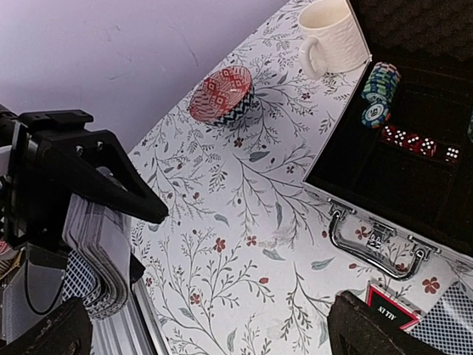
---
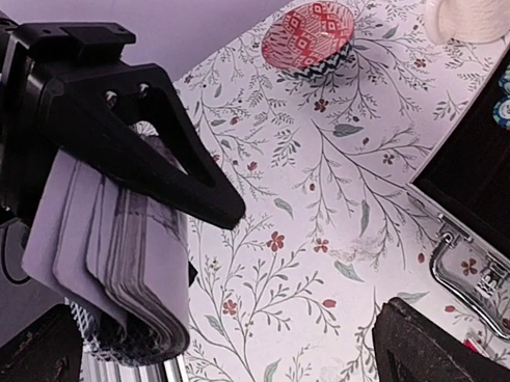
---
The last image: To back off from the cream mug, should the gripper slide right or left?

Left

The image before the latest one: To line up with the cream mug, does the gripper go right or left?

Right

